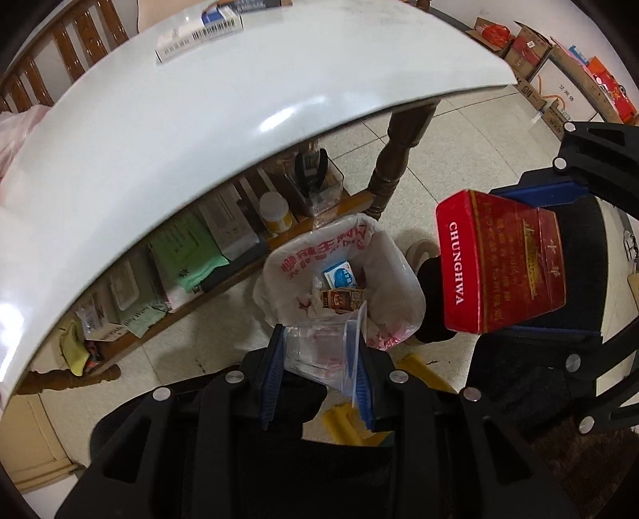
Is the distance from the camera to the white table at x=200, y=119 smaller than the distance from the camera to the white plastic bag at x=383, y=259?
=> Yes.
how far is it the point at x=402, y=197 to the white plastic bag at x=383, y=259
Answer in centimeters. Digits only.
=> 32.7
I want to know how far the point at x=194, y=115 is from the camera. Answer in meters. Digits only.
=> 0.109
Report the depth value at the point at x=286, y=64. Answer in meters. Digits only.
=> 0.119
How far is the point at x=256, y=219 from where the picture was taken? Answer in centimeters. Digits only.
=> 43.9
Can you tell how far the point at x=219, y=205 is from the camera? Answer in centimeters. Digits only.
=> 39.6
